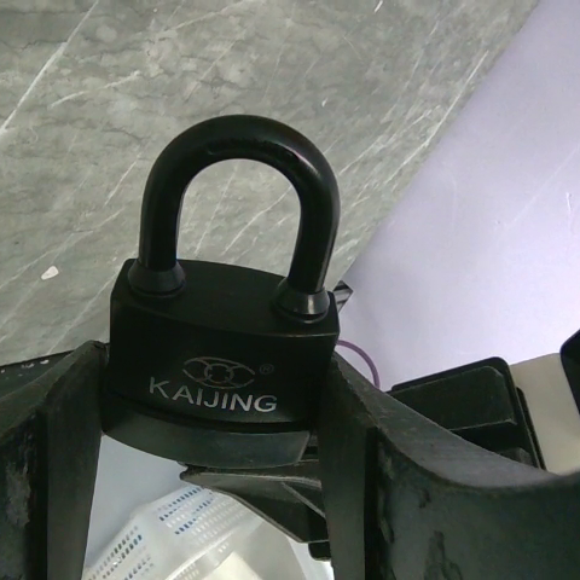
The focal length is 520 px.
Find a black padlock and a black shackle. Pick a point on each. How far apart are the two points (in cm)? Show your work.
Black padlock: at (221, 326), depth ~ 11.9 cm
Black shackle: at (261, 139), depth ~ 10.6 cm
Gap in the image plane ~ 4.0 cm
Depth gap = 11.9 - 10.6 = 1.3 cm
Straight-line distance = sqrt(gap in the image plane**2 + depth gap**2) = sqrt(4.0**2 + 1.3**2) = 4.2 cm
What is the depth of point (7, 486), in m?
0.074
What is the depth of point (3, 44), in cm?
19.5
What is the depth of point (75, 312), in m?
0.337
